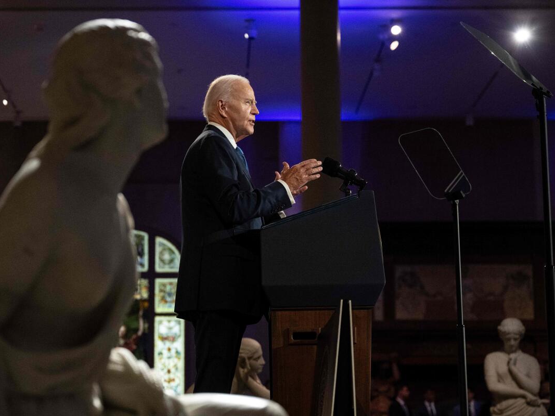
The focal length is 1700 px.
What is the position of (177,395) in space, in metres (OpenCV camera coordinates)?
(-0.16, 0.30, 2.67)

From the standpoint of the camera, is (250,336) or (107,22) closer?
(107,22)

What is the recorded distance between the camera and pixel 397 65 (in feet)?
64.4

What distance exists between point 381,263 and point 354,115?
62.8ft

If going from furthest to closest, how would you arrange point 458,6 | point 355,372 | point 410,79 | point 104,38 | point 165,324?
1. point 165,324
2. point 410,79
3. point 458,6
4. point 355,372
5. point 104,38

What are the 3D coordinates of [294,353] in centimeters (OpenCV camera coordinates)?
(5, 46, 539)

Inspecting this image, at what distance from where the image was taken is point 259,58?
19.1m

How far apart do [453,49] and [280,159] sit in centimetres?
660

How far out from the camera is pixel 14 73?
1967 centimetres

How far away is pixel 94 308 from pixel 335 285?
2.84 metres

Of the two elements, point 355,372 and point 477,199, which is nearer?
point 355,372

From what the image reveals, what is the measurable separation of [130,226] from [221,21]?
14.6m

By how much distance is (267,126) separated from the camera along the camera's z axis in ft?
81.9

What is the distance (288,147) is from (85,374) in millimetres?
22428

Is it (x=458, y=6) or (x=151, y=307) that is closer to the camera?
(x=458, y=6)

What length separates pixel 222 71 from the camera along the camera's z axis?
20.2 meters

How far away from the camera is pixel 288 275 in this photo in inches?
203

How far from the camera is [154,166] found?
2452 centimetres

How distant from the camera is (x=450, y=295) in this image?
2343cm

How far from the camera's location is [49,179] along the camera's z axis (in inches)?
89.2

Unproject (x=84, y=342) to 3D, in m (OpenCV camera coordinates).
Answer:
(-0.27, 0.19, 2.37)

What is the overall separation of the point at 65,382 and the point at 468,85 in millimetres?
19272

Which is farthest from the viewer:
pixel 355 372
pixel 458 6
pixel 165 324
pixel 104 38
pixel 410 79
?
pixel 165 324
